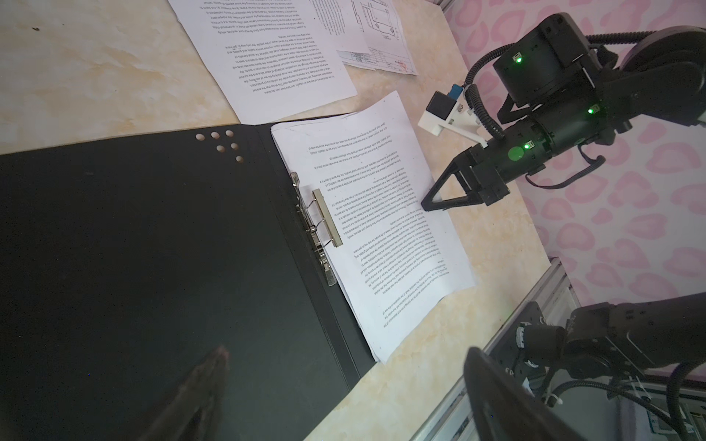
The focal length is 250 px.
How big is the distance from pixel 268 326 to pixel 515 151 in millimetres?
326

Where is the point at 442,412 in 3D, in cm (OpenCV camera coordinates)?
(13.1, 24.1, 33.2)

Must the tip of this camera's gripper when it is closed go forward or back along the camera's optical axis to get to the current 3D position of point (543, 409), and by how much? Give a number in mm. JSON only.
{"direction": "back", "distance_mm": 30}

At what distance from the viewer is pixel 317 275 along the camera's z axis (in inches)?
11.32

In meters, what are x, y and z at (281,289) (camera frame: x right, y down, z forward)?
(-0.067, 0.068, 0.262)

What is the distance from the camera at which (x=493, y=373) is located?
3.02 inches

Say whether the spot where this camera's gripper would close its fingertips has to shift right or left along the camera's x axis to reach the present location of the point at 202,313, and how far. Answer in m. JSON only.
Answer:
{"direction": "left", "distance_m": 0.127}

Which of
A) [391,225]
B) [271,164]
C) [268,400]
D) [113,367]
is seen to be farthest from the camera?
[391,225]

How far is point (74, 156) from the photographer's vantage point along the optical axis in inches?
8.10

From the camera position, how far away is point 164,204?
22.9 cm

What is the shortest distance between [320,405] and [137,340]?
174 millimetres

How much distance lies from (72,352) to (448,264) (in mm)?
438

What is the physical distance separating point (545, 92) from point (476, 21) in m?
0.559

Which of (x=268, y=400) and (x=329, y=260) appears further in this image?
(x=329, y=260)

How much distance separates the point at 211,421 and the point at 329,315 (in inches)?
8.05

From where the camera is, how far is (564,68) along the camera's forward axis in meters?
0.251

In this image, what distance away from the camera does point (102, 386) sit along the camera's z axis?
0.181 metres

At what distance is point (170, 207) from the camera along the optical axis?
0.231m

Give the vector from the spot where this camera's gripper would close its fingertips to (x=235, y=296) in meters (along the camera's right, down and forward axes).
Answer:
(-0.105, 0.018, 0.145)

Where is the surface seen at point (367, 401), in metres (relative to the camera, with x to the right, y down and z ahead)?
(0.027, 0.194, 0.284)

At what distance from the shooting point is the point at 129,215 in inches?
8.42

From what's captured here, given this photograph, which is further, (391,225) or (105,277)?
(391,225)

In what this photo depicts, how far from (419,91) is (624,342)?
0.483 meters

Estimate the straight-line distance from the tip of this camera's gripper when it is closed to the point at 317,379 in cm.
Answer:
19.6

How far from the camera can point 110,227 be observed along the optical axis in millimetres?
205

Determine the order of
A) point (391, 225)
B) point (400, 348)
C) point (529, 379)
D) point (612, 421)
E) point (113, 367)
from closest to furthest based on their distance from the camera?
point (113, 367)
point (400, 348)
point (391, 225)
point (529, 379)
point (612, 421)

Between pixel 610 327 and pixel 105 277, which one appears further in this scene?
pixel 610 327
